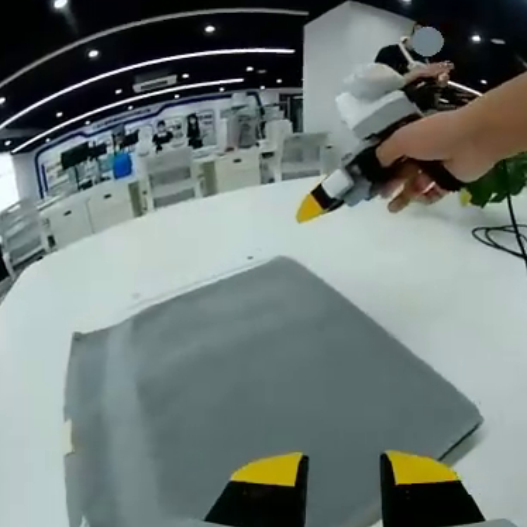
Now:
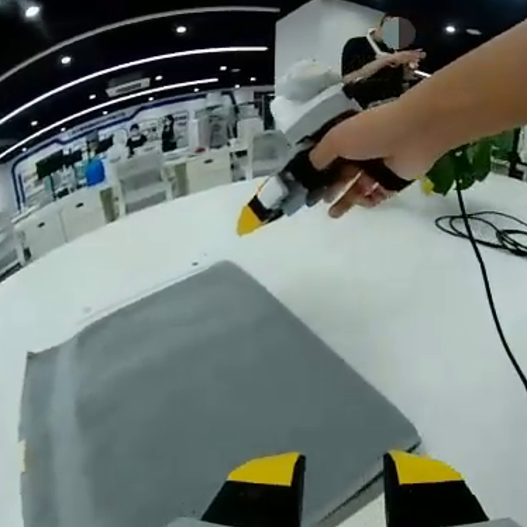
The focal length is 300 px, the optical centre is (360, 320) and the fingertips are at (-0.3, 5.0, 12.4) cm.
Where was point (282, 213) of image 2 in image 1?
[343, 203]
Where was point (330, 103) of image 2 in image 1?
[396, 105]
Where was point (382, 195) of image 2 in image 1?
[438, 194]
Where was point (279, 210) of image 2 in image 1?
[341, 200]
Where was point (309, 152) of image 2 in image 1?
[375, 149]
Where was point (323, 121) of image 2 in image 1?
[390, 121]
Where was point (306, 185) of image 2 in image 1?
[370, 179]
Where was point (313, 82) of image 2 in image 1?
[381, 83]
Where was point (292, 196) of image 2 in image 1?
[356, 188]
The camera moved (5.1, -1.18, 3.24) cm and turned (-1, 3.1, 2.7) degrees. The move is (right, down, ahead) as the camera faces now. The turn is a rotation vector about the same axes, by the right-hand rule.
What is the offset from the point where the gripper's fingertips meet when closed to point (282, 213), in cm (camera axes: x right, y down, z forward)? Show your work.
Same point in image 1: (343, 203)
Lens distortion: too large to triangulate
Depth ~ 29.8 cm
Right of the camera ~ -8.3 cm
Down from the camera ~ -11.4 cm
From the fingertips = (right, down, depth) - fingertips = (-8.3, -11.4, 29.8) - (-0.3, 5.0, 12.4) = (-8.0, -16.4, 17.4) cm
Between the fingers? no
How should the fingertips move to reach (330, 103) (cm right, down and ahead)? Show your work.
Same point in image 1: (396, 105)
Lens distortion: too large to triangulate
Depth ~ 20.8 cm
Right of the camera ~ -2.6 cm
Down from the camera ~ -18.7 cm
From the fingertips = (right, down, depth) - fingertips = (-2.6, -18.7, 20.8) - (-0.3, 5.0, 12.4) = (-2.3, -23.7, 8.4) cm
Between the fingers? no
